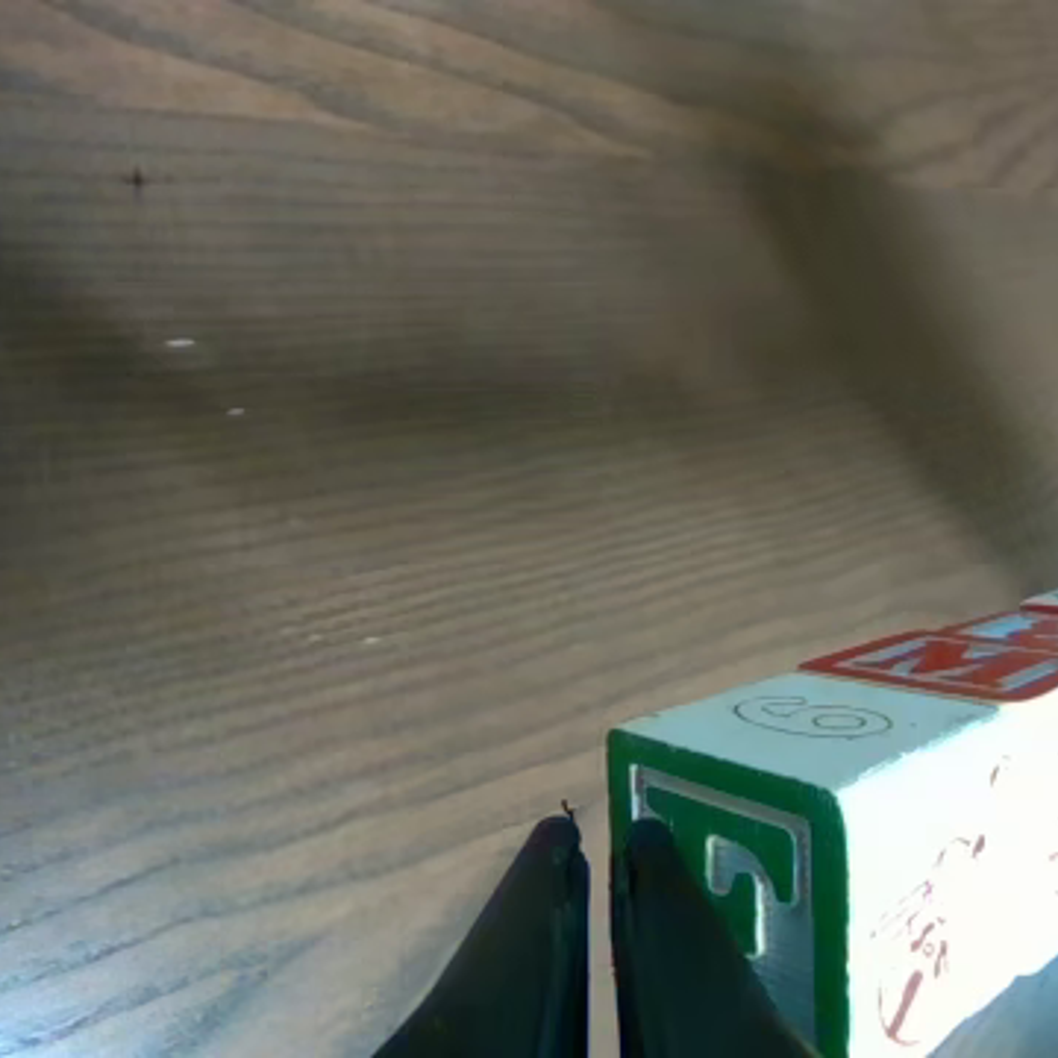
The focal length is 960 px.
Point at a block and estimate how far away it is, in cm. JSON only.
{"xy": [921, 797], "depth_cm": 9.1}
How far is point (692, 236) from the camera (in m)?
0.314
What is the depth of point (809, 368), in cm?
34.6
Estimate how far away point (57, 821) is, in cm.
17.5
